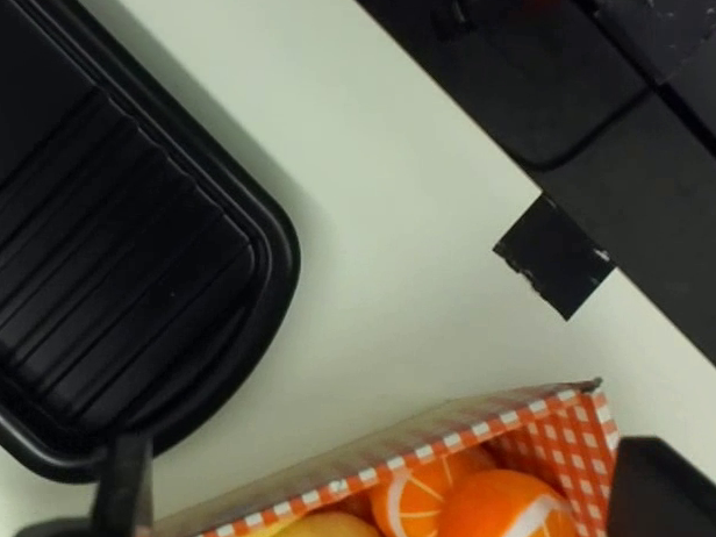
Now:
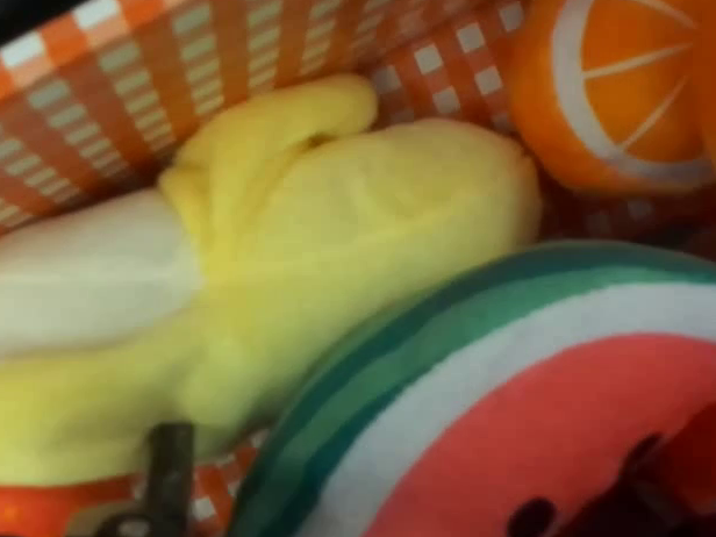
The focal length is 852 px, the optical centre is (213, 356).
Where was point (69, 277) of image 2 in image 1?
out of view
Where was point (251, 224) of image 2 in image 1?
out of view
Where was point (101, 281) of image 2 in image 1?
out of view
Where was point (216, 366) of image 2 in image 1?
out of view
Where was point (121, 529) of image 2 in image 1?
on the gripper
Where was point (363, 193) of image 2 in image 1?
out of view
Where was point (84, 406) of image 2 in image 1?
out of view
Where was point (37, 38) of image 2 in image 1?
out of view
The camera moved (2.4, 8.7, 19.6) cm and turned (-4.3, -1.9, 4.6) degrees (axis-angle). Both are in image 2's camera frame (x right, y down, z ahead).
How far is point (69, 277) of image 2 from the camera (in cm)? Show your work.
Match in image 1: out of view, so can't triangulate
Estimated depth ≈ 15.7 cm
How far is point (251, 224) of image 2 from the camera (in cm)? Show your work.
Match in image 1: out of view, so can't triangulate
Estimated depth ≈ 15.6 cm
